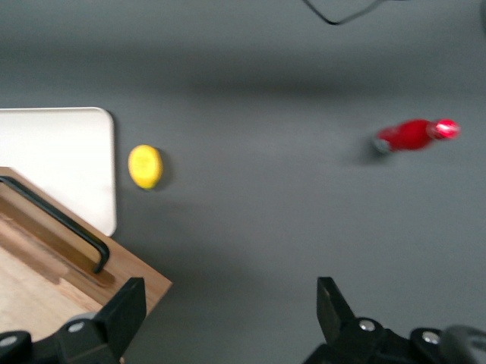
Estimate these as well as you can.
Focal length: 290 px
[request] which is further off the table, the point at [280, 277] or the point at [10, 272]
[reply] point at [10, 272]
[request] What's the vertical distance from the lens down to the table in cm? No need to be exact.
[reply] 60
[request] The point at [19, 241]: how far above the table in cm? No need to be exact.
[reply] 31
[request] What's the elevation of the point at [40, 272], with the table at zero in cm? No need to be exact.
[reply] 32
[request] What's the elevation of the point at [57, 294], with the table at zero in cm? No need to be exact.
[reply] 32
